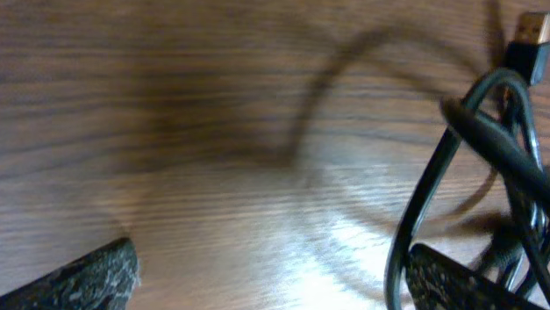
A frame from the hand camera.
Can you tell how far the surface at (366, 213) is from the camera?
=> Approx. 13.1 centimeters
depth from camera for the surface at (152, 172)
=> Approx. 9.6 centimeters
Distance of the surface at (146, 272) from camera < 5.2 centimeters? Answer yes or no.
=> No
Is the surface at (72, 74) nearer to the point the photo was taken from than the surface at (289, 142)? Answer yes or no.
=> Yes
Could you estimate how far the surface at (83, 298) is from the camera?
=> Approx. 7.0 centimeters
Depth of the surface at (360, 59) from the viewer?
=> Approx. 11.4 centimeters
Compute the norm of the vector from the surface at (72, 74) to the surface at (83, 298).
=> Approx. 6.2 centimeters
